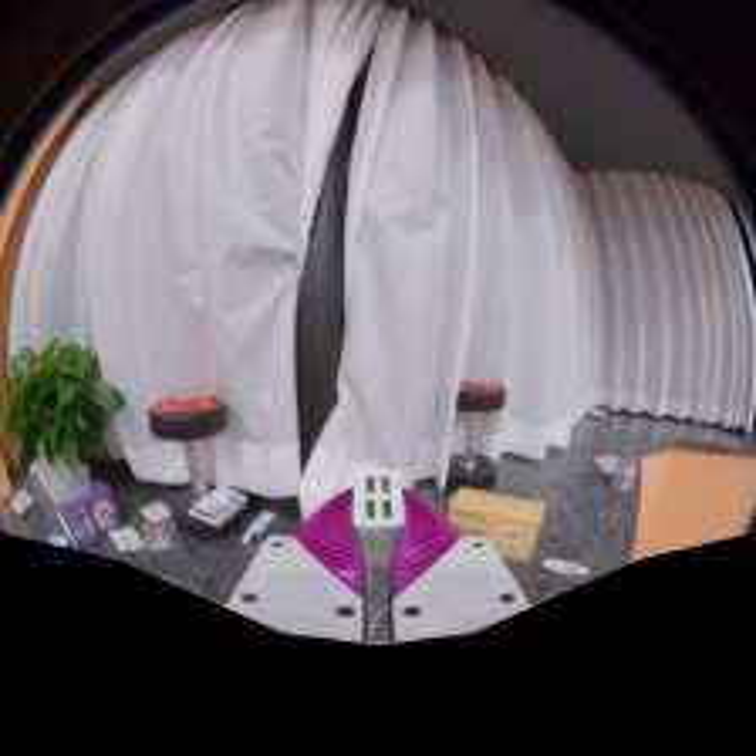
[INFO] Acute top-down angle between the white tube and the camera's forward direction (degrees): 7
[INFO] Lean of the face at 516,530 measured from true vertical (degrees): 2
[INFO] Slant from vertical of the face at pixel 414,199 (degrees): 8
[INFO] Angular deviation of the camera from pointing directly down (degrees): 82
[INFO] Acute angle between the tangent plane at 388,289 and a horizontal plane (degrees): 85
